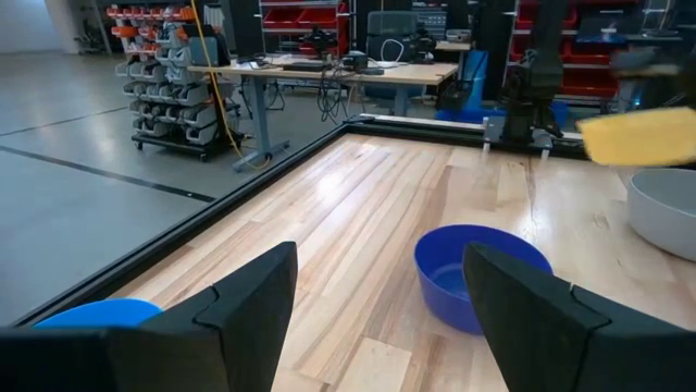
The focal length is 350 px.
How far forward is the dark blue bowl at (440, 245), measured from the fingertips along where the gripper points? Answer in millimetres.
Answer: Counting only the direction the gripper points, the dark blue bowl at (440, 245) is ahead of the jaw tips by 231 mm.
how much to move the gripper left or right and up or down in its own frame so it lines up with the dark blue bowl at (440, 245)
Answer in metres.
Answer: The sideways and vertical offset from the gripper's axis to the dark blue bowl at (440, 245) is 0.082 m to the right and 0.114 m down.
